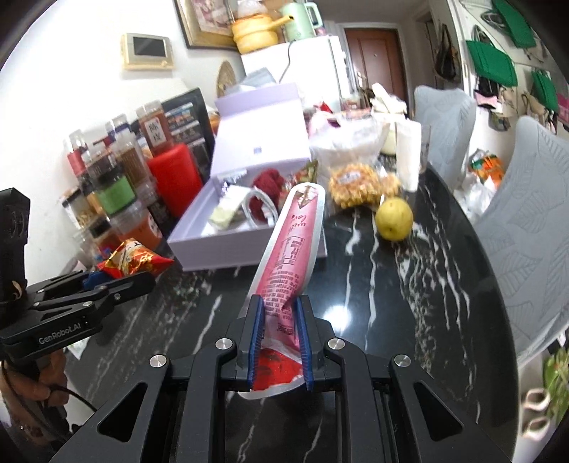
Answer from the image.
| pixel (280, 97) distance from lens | 49 cm |
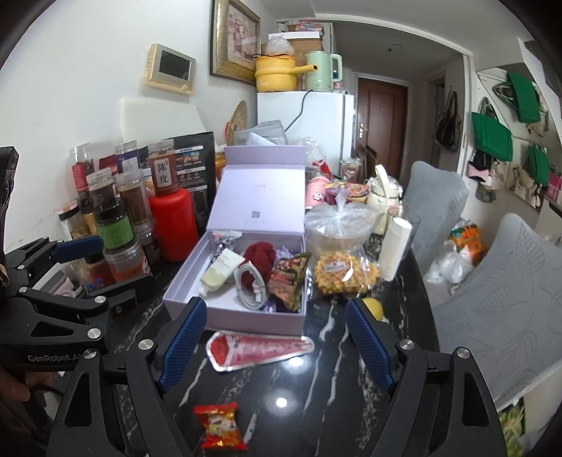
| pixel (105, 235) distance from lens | 29 cm |
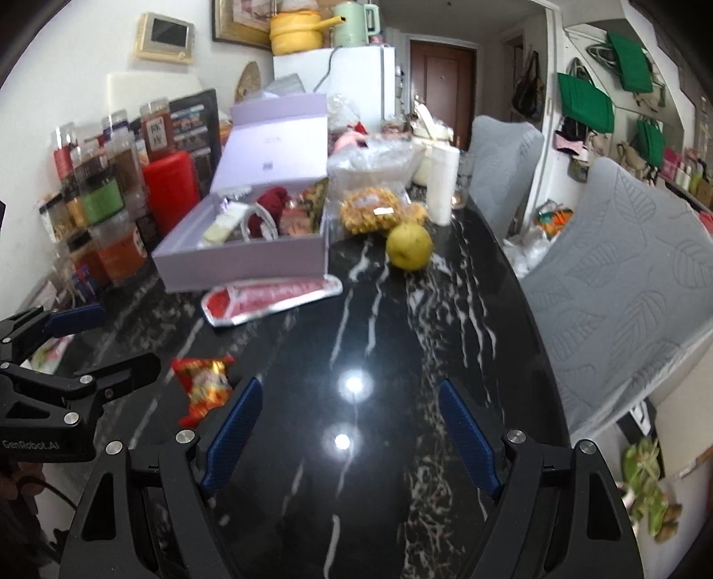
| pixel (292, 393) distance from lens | 21 cm |
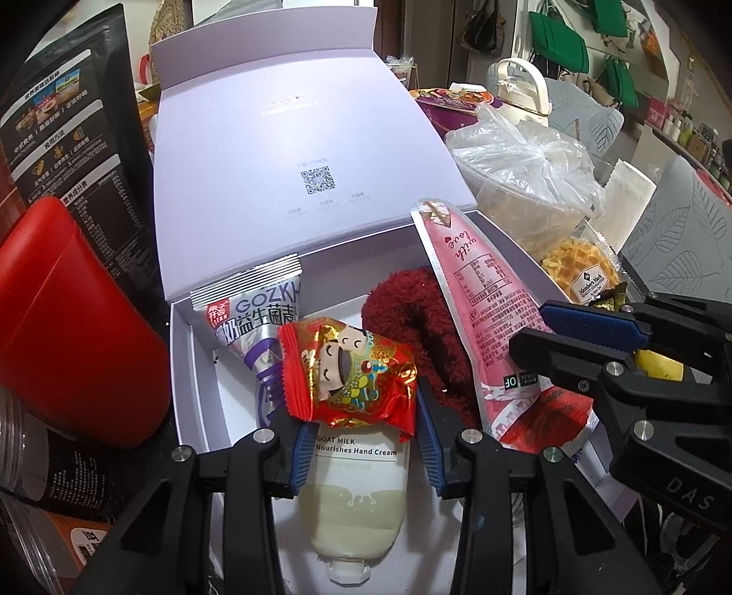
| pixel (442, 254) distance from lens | 14 cm |
